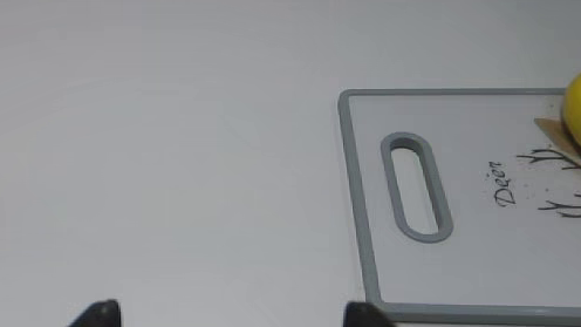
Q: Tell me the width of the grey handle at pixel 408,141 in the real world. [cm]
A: 4.0 cm.
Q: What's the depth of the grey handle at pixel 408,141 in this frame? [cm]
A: 47.7 cm.
